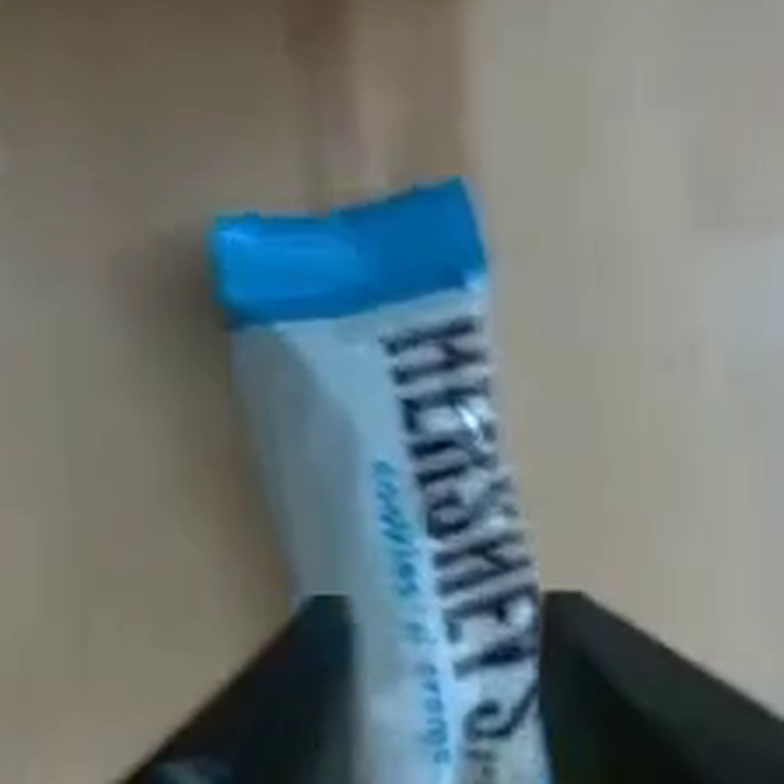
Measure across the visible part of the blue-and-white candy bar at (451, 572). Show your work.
Real size ≈ 2.6 cm
Endpoints: (309, 598), (530, 558)
Apparent size = √((530 − 309)² + (598 − 558)²) = 225 px
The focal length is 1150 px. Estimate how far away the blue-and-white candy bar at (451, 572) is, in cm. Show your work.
Distance = focal length × real size / apparent size = 1150 × 2.6 / 225 = 13.3 cm
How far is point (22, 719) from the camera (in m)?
0.129
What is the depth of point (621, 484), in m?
0.151
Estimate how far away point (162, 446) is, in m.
0.132
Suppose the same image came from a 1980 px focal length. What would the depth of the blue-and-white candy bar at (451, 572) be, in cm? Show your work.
Distance = focal length × real size / apparent size = 1980 × 2.6 / 225 = 22.9 cm
